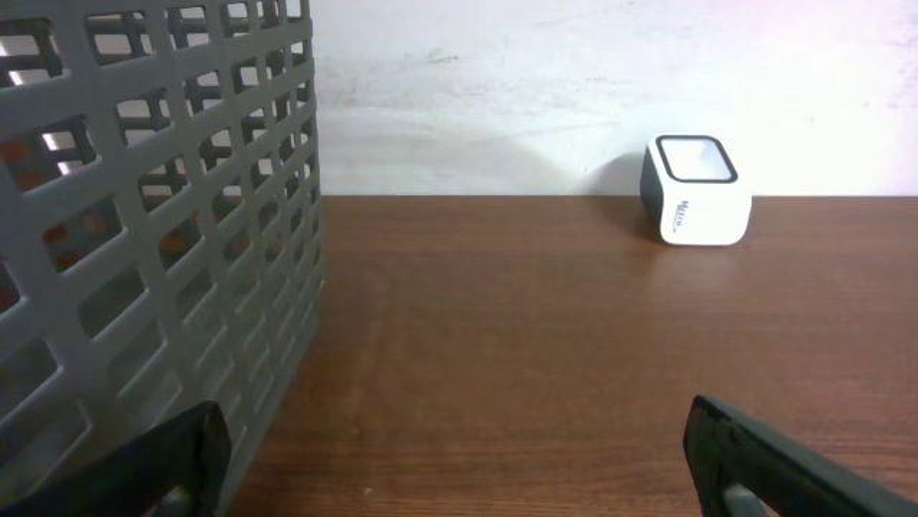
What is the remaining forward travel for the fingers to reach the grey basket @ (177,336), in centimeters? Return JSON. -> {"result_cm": 7.4}
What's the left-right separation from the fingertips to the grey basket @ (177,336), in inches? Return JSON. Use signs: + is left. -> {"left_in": 4.2}
